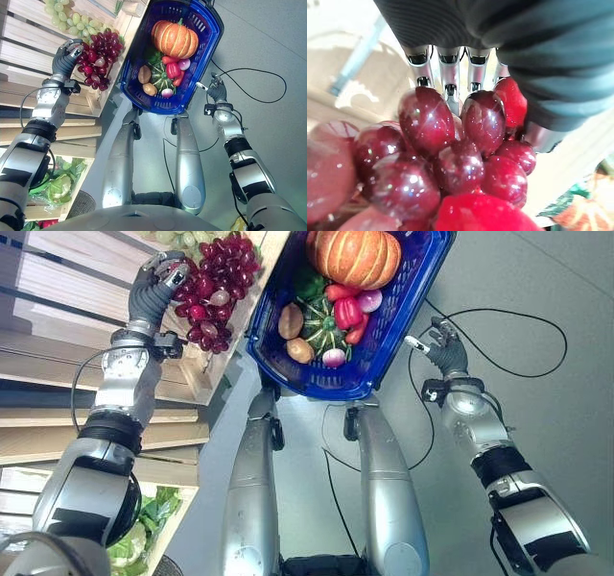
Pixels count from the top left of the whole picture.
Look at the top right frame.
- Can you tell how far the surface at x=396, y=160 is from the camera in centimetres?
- 5.7 cm
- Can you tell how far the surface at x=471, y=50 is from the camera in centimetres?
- 11.1 cm
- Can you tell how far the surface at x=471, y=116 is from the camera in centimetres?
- 6.8 cm
